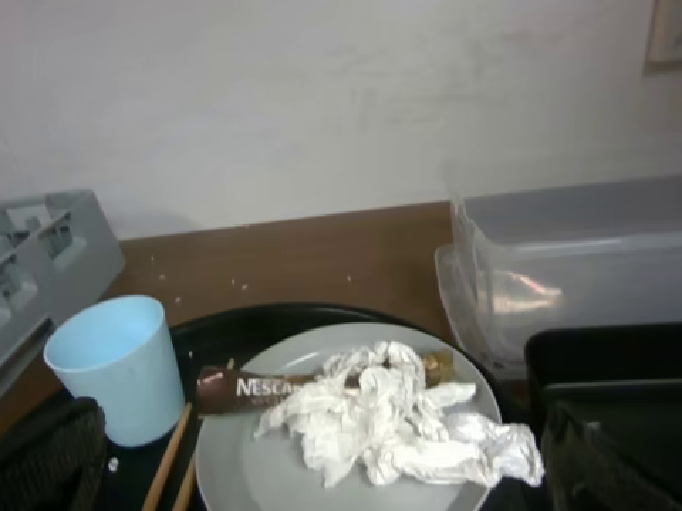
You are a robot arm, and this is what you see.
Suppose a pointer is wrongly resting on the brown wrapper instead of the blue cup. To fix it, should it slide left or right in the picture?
left
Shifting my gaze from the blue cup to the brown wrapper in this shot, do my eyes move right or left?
right
